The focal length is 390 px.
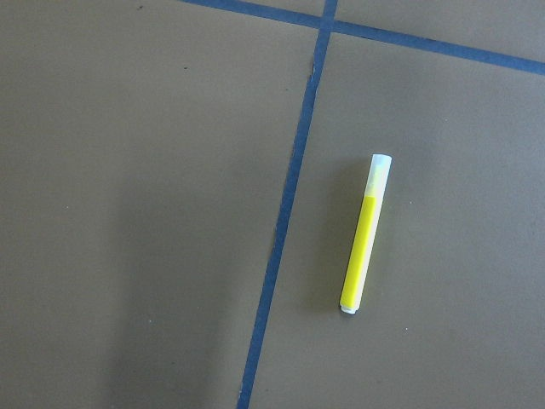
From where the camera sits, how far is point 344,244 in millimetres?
334

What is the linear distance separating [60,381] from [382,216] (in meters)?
0.313

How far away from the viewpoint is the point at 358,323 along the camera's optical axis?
334mm

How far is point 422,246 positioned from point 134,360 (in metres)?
0.266

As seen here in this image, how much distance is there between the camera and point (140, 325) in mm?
339

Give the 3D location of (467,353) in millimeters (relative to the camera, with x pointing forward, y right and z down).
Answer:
(331, 163, 126)

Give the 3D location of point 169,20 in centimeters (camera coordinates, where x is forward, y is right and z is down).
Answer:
(33.8, -8.9, -15.7)

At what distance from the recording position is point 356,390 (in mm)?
334

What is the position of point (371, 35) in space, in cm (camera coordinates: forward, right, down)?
(33.3, 8.3, -14.2)

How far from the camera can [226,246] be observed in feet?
1.106

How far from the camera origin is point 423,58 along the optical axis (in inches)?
13.04

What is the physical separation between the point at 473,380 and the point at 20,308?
394 mm

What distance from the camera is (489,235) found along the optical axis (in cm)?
33.0

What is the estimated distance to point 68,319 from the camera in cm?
34.1

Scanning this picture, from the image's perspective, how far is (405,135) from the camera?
33.2 cm

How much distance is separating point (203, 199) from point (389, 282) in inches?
6.80

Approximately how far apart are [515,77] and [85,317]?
0.419 m

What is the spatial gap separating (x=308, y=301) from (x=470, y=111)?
21.0 centimetres
